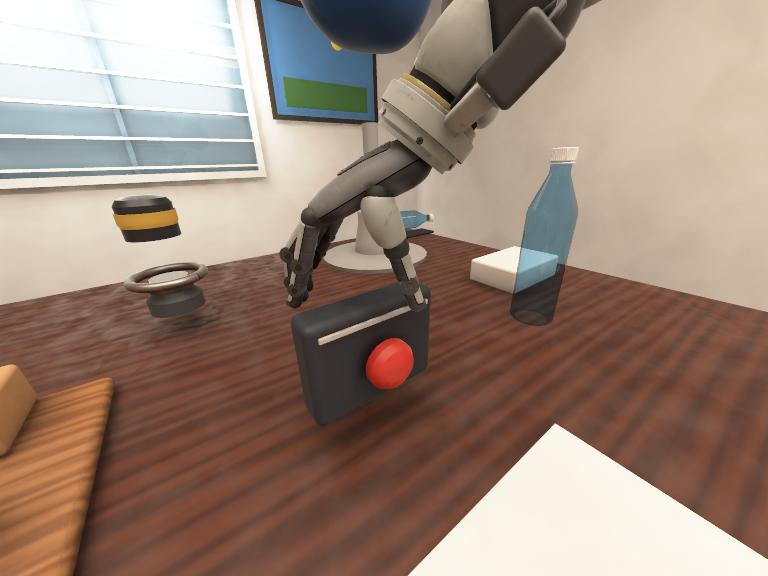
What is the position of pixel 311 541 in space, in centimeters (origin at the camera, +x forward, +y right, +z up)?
(20.3, -5.2, -18.2)

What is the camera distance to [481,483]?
0.777 feet

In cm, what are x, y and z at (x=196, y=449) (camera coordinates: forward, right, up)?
(27.3, -18.0, -15.5)

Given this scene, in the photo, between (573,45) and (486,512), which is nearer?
(486,512)

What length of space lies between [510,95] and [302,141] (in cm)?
277.2

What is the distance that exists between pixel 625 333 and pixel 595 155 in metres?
2.082

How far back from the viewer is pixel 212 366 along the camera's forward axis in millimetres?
387

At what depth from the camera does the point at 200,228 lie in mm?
2239

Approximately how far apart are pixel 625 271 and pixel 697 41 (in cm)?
126.3

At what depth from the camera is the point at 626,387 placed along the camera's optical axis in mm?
331

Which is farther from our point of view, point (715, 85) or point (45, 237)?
point (45, 237)

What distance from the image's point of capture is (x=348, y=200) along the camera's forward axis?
18.3cm

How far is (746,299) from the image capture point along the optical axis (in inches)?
61.24

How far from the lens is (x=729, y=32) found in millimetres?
1385

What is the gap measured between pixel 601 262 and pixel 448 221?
1481 mm

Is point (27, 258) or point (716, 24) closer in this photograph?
point (716, 24)

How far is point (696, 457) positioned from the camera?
0.252m

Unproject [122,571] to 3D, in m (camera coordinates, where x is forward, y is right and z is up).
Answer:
(0.191, -0.176, -0.191)

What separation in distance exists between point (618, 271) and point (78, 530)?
2601 mm

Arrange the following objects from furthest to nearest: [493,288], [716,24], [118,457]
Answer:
[716,24]
[493,288]
[118,457]

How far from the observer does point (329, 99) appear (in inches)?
97.53

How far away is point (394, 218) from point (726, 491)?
0.340 metres

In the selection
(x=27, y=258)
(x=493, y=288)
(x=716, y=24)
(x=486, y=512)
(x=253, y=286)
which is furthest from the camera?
(x=27, y=258)
